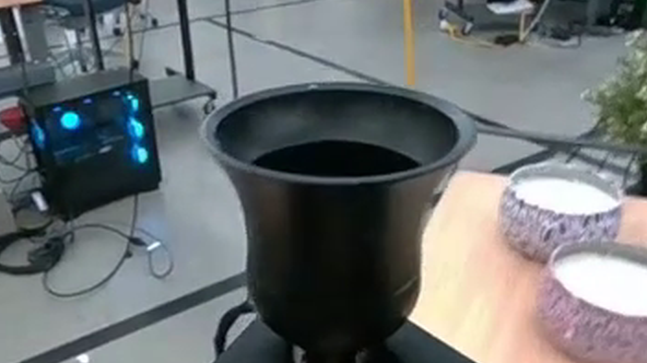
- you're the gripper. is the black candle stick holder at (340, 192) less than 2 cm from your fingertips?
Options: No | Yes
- No
